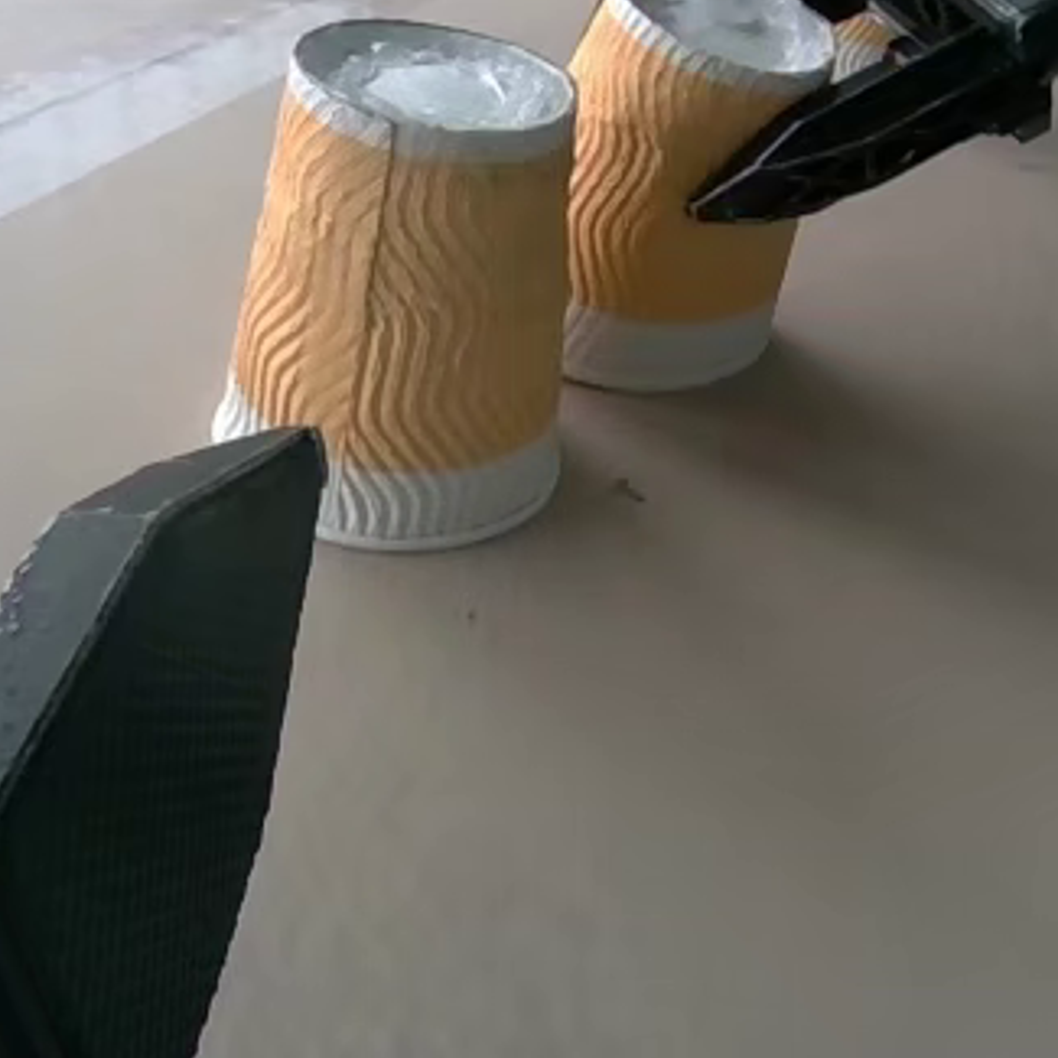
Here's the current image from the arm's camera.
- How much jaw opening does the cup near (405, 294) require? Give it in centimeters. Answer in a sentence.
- The estimated width of the cup near (405, 294) is 5.6 cm.
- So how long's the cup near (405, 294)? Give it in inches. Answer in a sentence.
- The longest side of the cup near (405, 294) is approximately 3.8 in.
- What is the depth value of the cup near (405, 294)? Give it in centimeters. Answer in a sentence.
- From where the picture was taken, the cup near (405, 294) is about 21.6 cm away.
